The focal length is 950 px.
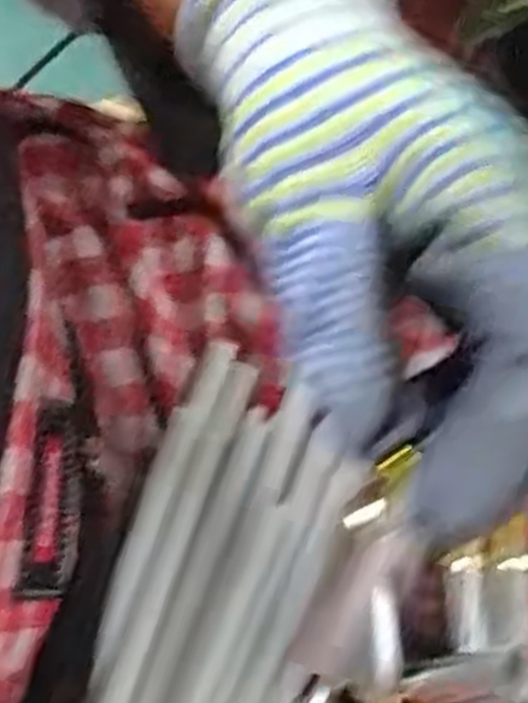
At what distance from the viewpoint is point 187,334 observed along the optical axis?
1.162ft

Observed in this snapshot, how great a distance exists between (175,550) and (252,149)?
0.485 ft

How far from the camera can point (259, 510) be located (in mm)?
311

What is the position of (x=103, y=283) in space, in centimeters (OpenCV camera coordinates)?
(-5.3, -2.4, 33.6)

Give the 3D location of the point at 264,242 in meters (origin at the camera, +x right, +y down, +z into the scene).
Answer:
(0.001, -0.024, 0.213)

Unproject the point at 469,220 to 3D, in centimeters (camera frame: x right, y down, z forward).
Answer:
(4.2, -2.7, 19.1)

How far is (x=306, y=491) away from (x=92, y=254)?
0.365 feet

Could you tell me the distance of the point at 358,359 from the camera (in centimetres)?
20.5

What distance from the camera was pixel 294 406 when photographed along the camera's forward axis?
0.326 metres

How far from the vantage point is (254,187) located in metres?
0.216

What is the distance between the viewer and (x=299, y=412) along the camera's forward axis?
0.325 metres

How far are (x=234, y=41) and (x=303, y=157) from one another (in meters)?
0.039

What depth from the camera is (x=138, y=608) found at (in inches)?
12.26

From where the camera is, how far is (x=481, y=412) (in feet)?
0.615

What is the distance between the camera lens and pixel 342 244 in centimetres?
20.6
